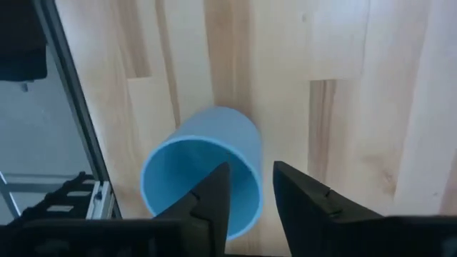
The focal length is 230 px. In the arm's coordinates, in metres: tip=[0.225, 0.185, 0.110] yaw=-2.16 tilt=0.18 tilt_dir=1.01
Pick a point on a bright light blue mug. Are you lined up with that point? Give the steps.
Bright light blue mug: at (216, 138)
Going straight down, the gripper lands at: (263, 104)
Error right in the picture: about -0.023 m
Error up in the picture: about 0.002 m
Picture right, in the arm's axes = (cos(yaw), sin(yaw)) = (cos(-2.16), sin(-2.16)) = (-0.556, -0.831)
Picture up, in the arm's axes = (-sin(yaw), cos(yaw)) = (0.831, -0.556)
Move = error right * picture right + error up * picture up = -0.023 * (-0.556, -0.831) + 0.002 * (0.831, -0.556) = (0.014, 0.018) m
Goal = tip + move = (0.225, 0.185) + (0.014, 0.018) = (0.239, 0.203) m
Distance to move = sqrt(0.014^2 + 0.018^2) = 0.023 m
Lined up (within 0.02 m)? 0.023 >= 0.02, so no
